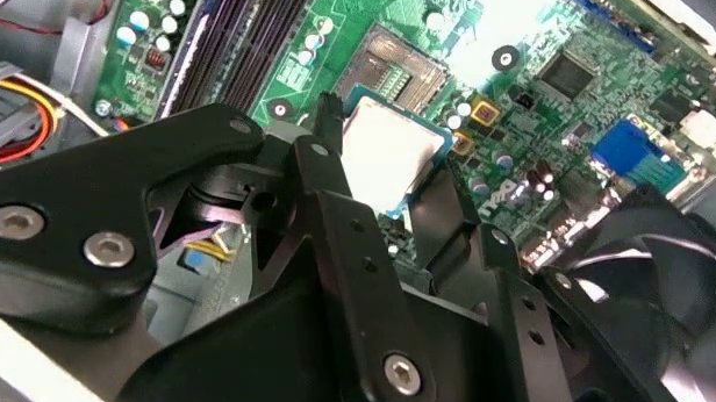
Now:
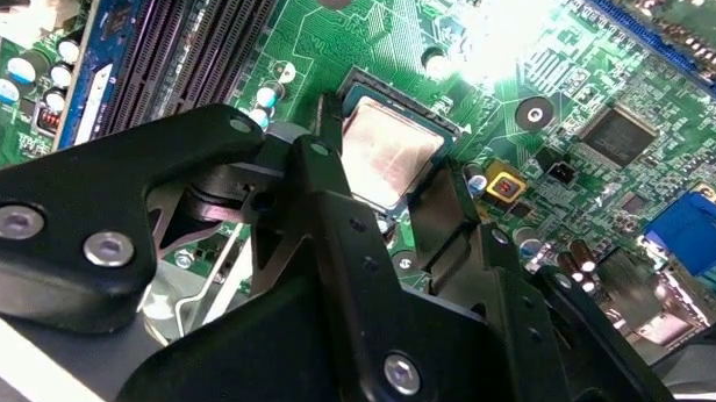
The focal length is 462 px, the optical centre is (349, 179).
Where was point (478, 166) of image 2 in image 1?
[465, 99]
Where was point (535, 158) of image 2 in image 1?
[507, 93]
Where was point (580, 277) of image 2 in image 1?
[542, 187]
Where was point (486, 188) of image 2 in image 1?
[470, 115]
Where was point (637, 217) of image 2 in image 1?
[585, 141]
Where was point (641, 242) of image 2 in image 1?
[588, 161]
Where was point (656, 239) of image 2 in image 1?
[600, 159]
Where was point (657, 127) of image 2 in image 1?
[595, 68]
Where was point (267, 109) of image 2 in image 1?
[312, 52]
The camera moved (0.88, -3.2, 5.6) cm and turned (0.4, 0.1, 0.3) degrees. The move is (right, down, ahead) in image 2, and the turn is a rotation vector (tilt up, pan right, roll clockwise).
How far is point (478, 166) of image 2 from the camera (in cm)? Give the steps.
Match in image 1: (465, 99)
Lens distortion: small
Corrected for the turn = (465, 99) rotated by (-0.4, -0.1, -0.3) degrees = (464, 102)
Parallax in y = 102 − 166 = -64 px
Pixels from centre = 102 − 179 = -77 px
Depth = (focal length × move down − pixels from centre × move ahead) / parallax = (462 × (-3.2) − (-77) × 5.6) / (-64) = (-1478.4 − (-431.2)) / (-64) = -1047.2 / (-64) = 16.4 cm
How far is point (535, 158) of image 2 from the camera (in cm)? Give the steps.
Match in image 1: (507, 93)
Lens distortion: small
Corrected for the turn = (507, 93) rotated by (-0.4, -0.1, -0.3) degrees = (505, 96)
Parallax in y = 96 − 158 = -62 px
Pixels from centre = 96 − 179 = -83 px
Depth = (focal length × move down − pixels from centre × move ahead) / parallax = (462 × (-3.2) − (-83) × 5.6) / (-62) = (-1478.4 − (-464.8)) / (-62) = -1013.6 / (-62) = 16.3 cm
